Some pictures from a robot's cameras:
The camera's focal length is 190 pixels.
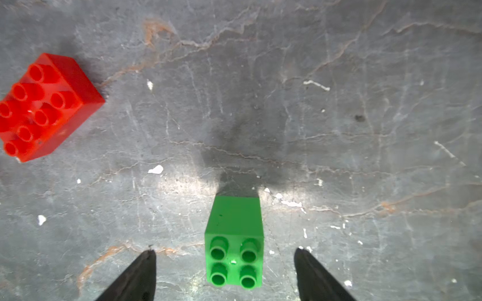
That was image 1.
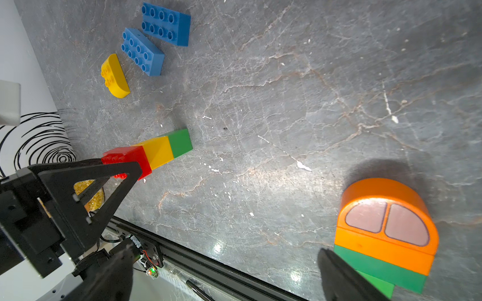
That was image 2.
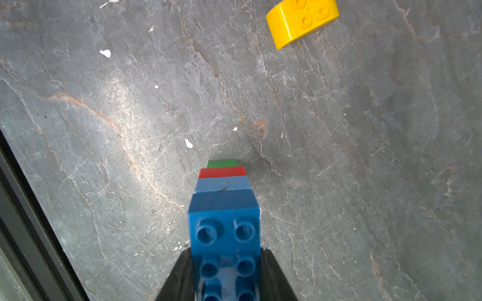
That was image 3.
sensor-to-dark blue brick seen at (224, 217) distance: 8.2 cm
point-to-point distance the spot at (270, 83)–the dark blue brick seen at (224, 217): 15.9 cm
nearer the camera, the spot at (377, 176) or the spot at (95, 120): the spot at (95, 120)
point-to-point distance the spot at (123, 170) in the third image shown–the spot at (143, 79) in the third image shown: 9.8 cm
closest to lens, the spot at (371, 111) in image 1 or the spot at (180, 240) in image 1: the spot at (371, 111) in image 1
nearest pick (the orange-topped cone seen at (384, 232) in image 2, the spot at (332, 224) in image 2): the orange-topped cone seen at (384, 232) in image 2
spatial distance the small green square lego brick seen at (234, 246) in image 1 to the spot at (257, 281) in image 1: 2.2 cm
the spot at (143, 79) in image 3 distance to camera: 19.0 cm
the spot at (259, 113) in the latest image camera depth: 21.0 cm
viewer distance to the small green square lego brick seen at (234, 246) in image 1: 10.1 cm
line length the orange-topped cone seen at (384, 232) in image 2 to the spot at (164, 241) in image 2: 41.5 cm
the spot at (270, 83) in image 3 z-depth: 20.5 cm
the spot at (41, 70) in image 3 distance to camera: 17.6 cm
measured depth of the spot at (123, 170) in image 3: 20.7 cm
